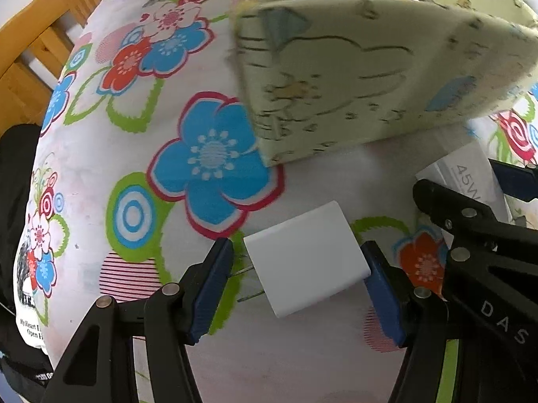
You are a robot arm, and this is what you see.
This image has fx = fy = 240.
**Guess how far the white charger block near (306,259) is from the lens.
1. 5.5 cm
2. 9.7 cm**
2

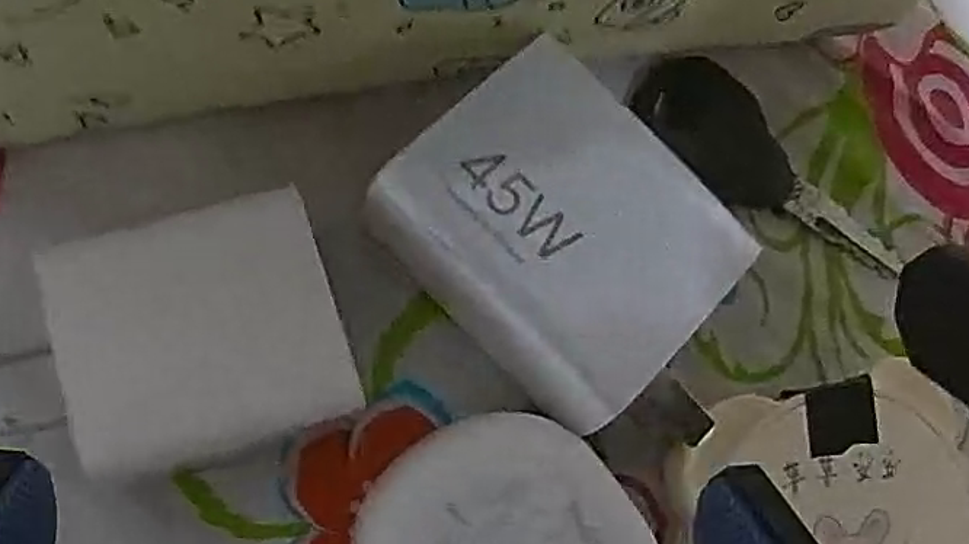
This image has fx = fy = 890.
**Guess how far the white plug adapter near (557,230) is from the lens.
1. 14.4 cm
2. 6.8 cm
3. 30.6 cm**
1

